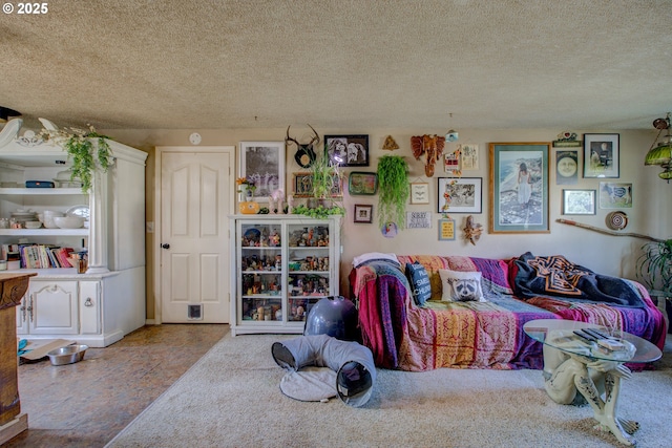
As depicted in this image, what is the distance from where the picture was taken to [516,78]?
2.34m

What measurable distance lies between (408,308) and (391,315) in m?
0.16

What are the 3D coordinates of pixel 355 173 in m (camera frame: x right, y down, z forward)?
(0.23, -0.59, 3.61)

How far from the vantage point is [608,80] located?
7.76 ft

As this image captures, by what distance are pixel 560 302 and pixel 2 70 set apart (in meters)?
4.76

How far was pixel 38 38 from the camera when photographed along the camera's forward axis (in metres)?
1.82

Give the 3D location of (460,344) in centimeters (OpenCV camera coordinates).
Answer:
(102, 99, 254)

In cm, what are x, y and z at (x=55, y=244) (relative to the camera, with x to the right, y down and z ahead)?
(-315, 24, 346)

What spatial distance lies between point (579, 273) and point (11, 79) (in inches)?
206

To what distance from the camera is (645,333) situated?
2553mm

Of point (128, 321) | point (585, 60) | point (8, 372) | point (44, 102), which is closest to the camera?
point (8, 372)

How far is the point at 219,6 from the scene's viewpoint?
1558 mm

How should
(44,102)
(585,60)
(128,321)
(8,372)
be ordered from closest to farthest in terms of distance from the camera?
(8,372), (585,60), (44,102), (128,321)

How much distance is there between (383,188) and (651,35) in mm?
2297

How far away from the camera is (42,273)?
10.1 feet

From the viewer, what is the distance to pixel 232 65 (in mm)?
2139

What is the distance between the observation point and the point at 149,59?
205cm

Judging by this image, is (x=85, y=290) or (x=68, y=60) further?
(x=85, y=290)

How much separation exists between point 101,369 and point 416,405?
2520mm

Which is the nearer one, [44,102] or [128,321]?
[44,102]

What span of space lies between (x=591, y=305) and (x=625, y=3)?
7.33 ft

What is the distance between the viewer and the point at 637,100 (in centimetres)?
276

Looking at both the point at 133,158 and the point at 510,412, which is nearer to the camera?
the point at 510,412
